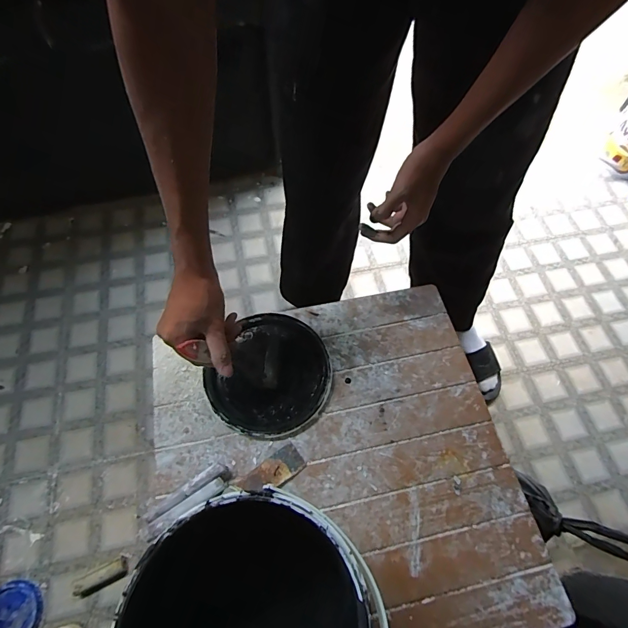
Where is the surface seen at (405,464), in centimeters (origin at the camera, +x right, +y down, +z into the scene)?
(11.9, 19.7, 50.0)

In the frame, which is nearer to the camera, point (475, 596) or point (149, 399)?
point (475, 596)

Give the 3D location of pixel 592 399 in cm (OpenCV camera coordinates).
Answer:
(74.0, 22.7, 101.6)

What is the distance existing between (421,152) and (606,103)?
6.219 ft

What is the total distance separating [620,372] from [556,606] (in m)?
0.847

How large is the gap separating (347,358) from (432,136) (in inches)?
12.29

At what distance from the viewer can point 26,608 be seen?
76.7 centimetres

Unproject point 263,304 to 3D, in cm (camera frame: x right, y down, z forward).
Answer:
(-14.9, -2.8, 112.5)

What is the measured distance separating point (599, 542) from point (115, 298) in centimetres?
120.9

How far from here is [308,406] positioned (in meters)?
0.519

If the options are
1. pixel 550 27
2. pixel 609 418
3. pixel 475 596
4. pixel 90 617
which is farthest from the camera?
pixel 609 418

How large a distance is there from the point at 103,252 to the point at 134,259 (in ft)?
0.351

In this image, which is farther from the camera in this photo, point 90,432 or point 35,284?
point 35,284

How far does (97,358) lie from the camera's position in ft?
3.333

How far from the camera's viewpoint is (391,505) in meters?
0.477

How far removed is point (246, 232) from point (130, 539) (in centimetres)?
88.1

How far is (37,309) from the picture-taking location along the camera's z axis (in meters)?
1.077

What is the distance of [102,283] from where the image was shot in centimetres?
112.3

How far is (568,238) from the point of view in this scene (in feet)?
4.118

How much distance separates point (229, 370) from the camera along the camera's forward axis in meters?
0.442

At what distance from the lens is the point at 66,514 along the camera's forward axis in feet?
2.793

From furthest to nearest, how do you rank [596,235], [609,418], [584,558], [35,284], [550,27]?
[596,235] > [35,284] > [609,418] > [584,558] > [550,27]

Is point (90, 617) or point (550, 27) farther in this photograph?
point (90, 617)
